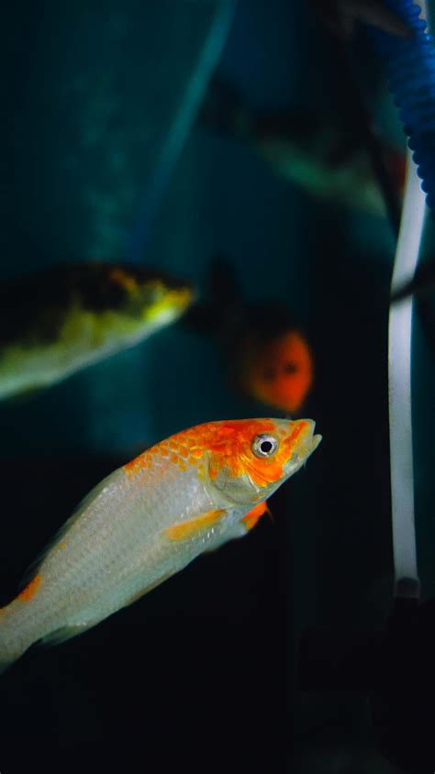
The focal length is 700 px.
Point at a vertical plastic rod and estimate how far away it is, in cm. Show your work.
Position in the image: (403, 390)
Edges: (399, 595), (410, 155)
Apparent size = √((410 - 399)² + (595 - 155)²) = 440 px
Real size ≈ 16.0 cm
Distance = focal length × real size / apparent size = 700 × 16.0 / 440 = 25.5 cm
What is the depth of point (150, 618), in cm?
37.7
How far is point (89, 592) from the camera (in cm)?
22.8
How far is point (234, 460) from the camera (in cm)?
22.7
